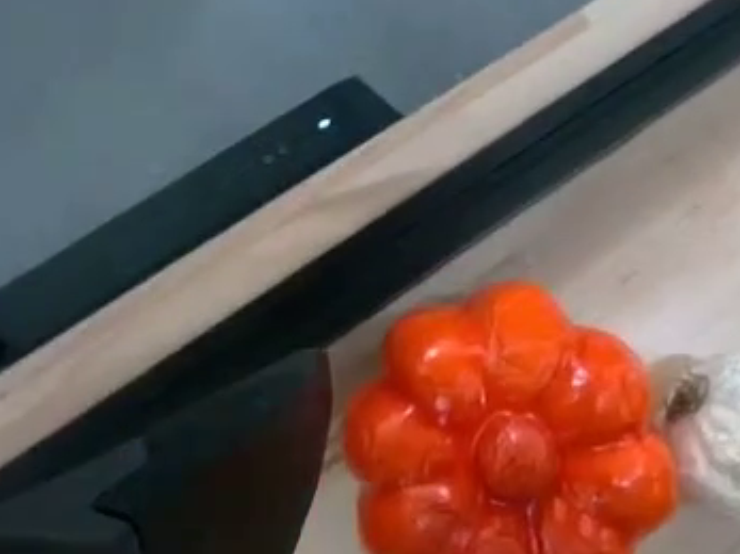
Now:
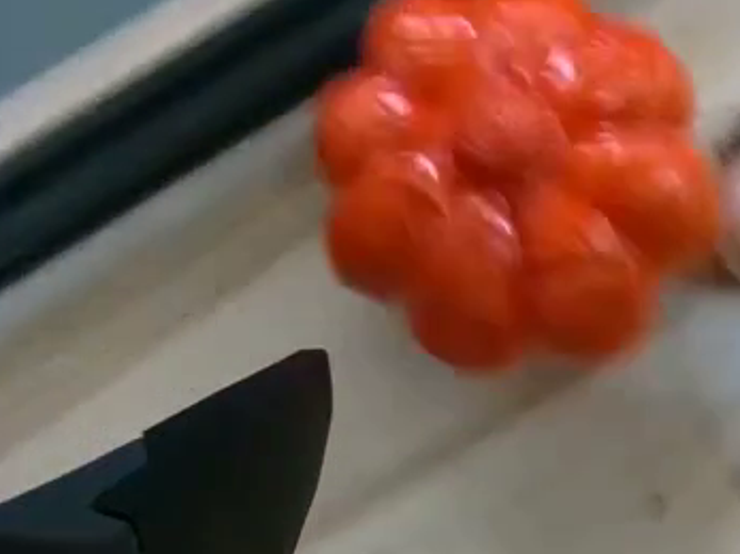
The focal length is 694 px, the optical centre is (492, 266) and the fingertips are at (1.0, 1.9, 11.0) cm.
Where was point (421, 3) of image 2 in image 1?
[439, 333]
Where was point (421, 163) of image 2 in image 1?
[446, 484]
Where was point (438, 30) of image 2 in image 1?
[454, 364]
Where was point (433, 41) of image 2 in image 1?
[451, 374]
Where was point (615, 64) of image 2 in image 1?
[594, 387]
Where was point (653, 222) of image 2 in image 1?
[631, 518]
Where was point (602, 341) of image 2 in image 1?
out of view
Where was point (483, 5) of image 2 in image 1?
[489, 333]
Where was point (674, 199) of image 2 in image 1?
[648, 502]
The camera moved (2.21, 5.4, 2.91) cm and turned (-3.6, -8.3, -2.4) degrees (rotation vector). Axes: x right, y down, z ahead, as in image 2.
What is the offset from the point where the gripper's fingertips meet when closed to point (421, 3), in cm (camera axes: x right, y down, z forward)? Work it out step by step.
Match in image 1: (439, 333)
Lens distortion: small
With the camera's turn undone = (439, 333) rotated by (3.6, 8.3, 2.4) degrees = (538, 289)
Disparity in y = 289 - 3 = 286 px
Pixels from centre = 289 - 266 = 23 px
Depth = (focal length * move down - pixels from centre * move ahead) / disparity = (694 * 5.4 - 23 * 2.91) / 286 = (3747.6 - 66.93) / 286 = 3680.67 / 286 = 12.9 cm
Right of the camera = (x - centre x) * depth / focal length = (421 - 492) * 12.9 / 694 = -1.3 cm
Down from the camera = (y - centre y) * depth / focal length = (3 - 266) * 12.9 / 694 = -4.9 cm
Offset = (right, down, depth) - fingertips = (-1.3, -4.9, 12.9) - (1.0, 1.9, 11.0) = (-2.3, -6.8, 1.9) cm
Is that point where the fingertips would close? no
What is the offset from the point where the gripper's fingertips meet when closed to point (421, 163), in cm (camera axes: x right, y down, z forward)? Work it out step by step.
Match in image 1: (446, 484)
Lens distortion: small
With the camera's turn undone = (446, 484) rotated by (3.6, 8.3, 2.4) degrees = (539, 437)
Disparity in y = 437 - 163 = 274 px
Pixels from centre = 437 - 266 = 171 px
Depth = (focal length * move down - pixels from centre * move ahead) / disparity = (694 * 5.4 - 171 * 2.91) / 274 = (3747.6 - 497.61) / 274 = 3249.99 / 274 = 11.9 cm
Right of the camera = (x - centre x) * depth / focal length = (421 - 492) * 11.9 / 694 = -1.2 cm
Down from the camera = (y - centre y) * depth / focal length = (163 - 266) * 11.9 / 694 = -1.8 cm
Offset = (right, down, depth) - fingertips = (-1.2, -1.8, 11.9) - (1.0, 1.9, 11.0) = (-2.2, -3.7, 0.9) cm
Is that point where the fingertips would close? no
